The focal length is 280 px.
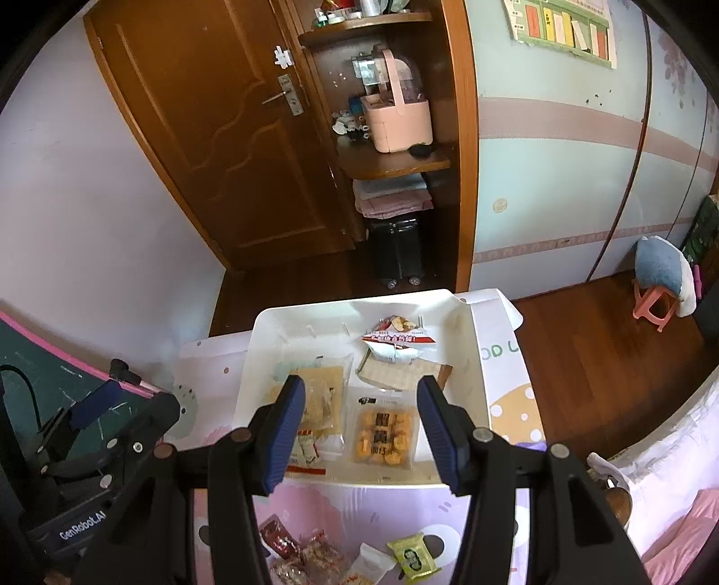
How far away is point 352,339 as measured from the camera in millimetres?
446

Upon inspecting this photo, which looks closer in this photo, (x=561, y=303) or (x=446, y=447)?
(x=446, y=447)

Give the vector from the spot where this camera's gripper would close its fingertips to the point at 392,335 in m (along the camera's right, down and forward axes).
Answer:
(0.040, -0.004, 0.220)

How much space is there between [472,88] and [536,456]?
0.656 metres

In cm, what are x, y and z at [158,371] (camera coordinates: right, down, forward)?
(-86.8, 26.1, 92.6)

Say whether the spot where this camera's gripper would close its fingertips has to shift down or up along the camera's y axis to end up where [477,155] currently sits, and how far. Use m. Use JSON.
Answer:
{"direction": "up", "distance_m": 0.419}

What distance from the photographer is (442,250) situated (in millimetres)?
1013

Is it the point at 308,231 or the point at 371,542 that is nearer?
the point at 371,542

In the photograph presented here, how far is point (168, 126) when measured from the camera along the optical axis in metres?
0.823

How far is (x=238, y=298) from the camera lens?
151.2 cm

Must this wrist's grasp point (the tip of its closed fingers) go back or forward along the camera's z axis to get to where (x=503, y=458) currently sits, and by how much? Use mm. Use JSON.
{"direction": "back", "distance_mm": 67}

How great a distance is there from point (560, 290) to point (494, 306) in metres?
1.046

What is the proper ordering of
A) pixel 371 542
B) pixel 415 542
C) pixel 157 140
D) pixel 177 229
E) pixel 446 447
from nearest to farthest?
1. pixel 446 447
2. pixel 415 542
3. pixel 371 542
4. pixel 157 140
5. pixel 177 229

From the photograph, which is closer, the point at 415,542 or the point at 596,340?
the point at 415,542

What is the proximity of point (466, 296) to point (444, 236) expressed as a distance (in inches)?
22.15

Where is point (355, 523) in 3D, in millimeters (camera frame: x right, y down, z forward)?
(-7, 285, 288)

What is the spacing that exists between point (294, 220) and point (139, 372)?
3.451ft

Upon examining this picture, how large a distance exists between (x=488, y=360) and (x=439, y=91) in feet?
2.033

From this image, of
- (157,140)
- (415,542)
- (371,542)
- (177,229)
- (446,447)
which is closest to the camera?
(446,447)

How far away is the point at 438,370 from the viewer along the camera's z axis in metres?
0.375

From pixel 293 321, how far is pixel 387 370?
0.166 m

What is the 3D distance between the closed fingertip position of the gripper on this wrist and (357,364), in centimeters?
29.6

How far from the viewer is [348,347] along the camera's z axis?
44.0cm

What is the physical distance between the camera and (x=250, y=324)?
1386 millimetres

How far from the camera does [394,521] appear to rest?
28.0cm

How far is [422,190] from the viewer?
0.962 m

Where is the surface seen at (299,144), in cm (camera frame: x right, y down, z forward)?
(-26.6, -71.8, 102.1)
